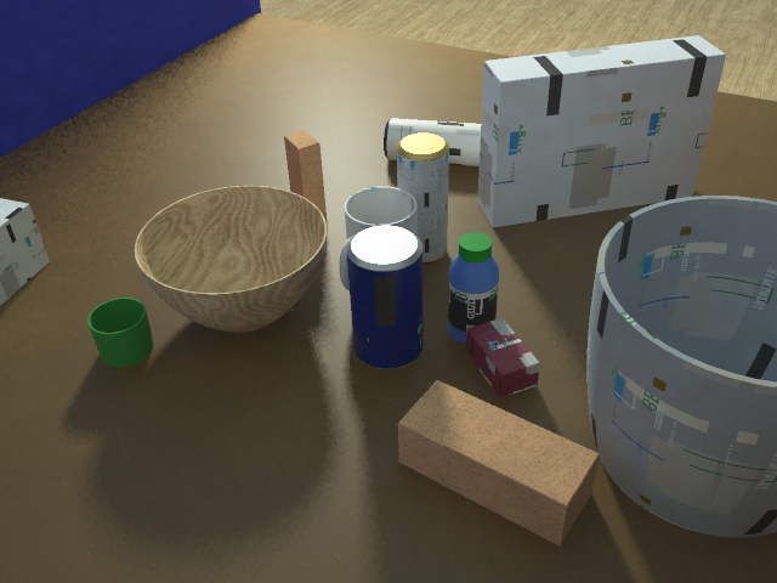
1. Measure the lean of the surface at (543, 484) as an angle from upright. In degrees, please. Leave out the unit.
90
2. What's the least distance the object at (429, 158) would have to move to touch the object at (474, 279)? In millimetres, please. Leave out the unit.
88
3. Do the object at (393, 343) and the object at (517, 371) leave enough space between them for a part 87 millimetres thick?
no
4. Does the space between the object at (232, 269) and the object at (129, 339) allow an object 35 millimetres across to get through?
no
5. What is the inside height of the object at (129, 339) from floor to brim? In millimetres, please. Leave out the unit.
40
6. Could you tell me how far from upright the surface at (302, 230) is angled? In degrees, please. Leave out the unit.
24
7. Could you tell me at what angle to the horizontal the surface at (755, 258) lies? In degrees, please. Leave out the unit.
87
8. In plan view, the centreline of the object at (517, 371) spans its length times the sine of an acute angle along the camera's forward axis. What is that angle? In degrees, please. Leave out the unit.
67
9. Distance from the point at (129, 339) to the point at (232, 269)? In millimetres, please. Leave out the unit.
146
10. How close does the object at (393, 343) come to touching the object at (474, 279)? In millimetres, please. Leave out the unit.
30
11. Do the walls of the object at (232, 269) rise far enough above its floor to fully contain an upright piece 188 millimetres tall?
no
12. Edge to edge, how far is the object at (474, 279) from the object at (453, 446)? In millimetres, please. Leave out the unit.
102
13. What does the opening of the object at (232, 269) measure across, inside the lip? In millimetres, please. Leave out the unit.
177
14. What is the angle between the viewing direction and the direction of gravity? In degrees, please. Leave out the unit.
52
